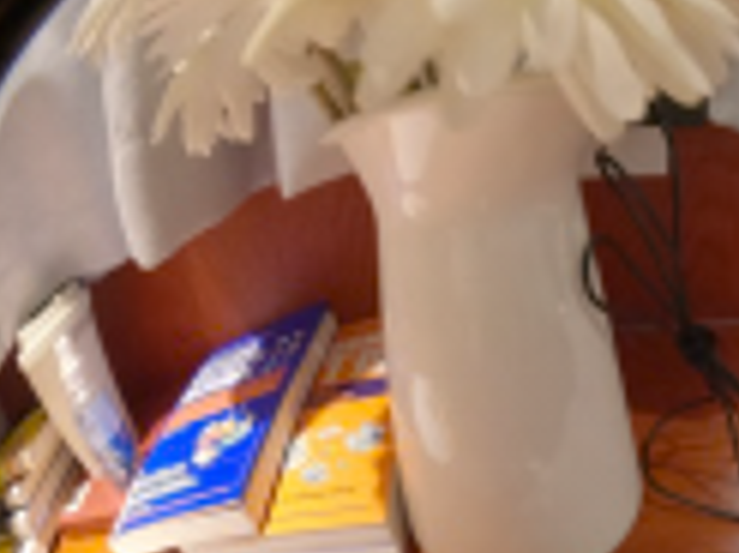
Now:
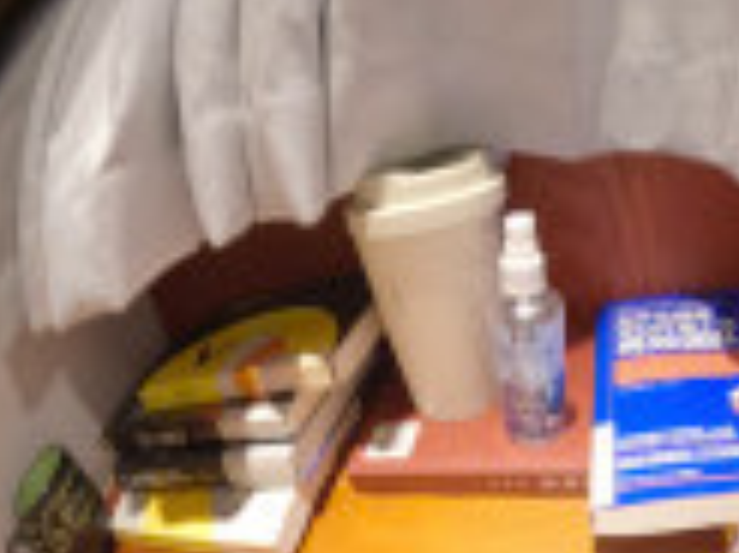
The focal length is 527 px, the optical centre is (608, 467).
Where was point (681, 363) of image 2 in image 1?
[200, 407]
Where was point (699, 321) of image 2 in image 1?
[242, 358]
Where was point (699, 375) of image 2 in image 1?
[202, 416]
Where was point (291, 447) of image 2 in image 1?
[26, 512]
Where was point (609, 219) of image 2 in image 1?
[187, 287]
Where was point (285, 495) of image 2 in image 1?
[32, 544]
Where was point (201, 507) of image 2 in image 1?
out of view
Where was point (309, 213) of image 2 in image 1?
out of view
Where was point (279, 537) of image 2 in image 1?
out of view
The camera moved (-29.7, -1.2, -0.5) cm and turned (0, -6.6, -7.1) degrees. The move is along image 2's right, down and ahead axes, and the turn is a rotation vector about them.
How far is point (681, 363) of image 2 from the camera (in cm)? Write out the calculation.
Same point in image 1: (200, 407)
Lens distortion: too large to triangulate
Depth by eye ≈ 32.9 cm
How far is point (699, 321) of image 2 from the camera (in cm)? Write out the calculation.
Same point in image 1: (242, 358)
Lens distortion: too large to triangulate
Depth by eye ≈ 36.3 cm
